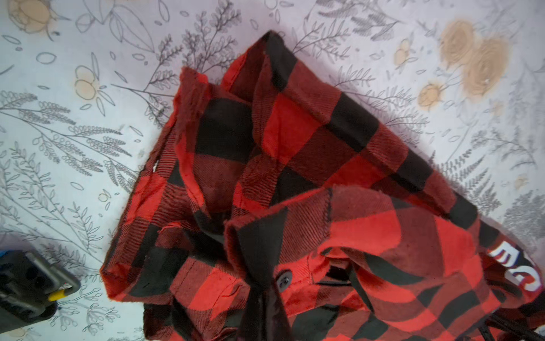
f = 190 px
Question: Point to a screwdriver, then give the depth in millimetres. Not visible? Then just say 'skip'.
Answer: skip

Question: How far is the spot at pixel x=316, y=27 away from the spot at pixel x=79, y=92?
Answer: 157 millimeters

